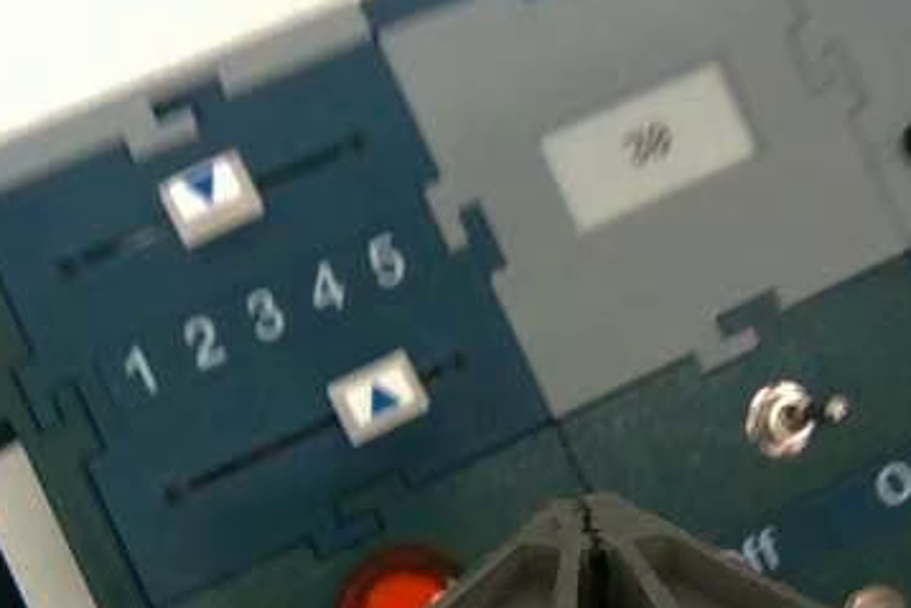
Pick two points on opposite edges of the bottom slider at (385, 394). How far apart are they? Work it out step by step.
True size ~ 2.0 cm
Endpoints: (337, 418), (419, 378)
Size in the image = sqrt((419 - 337)**2 + (418 - 378)**2) = 91 px
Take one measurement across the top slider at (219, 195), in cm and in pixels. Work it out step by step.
True size ~ 1.8 cm
Endpoints: (172, 218), (250, 180)
Size in the image = sqrt((250 - 172)**2 + (218 - 180)**2) = 87 px
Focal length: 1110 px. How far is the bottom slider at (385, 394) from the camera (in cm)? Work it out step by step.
Distance from the camera = focal length * true size / size in the image = 1110 * 2.0 / 91 = 24.4 cm
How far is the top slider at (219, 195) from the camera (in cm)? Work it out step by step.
Distance from the camera = focal length * true size / size in the image = 1110 * 1.8 / 87 = 23.0 cm
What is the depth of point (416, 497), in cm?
25.3
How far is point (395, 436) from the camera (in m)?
0.253
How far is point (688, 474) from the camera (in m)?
0.262
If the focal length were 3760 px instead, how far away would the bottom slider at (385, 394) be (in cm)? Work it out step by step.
Distance from the camera = focal length * true size / size in the image = 3760 * 2.0 / 91 = 82.6 cm
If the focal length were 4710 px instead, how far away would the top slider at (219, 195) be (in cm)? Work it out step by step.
Distance from the camera = focal length * true size / size in the image = 4710 * 1.8 / 87 = 97.4 cm
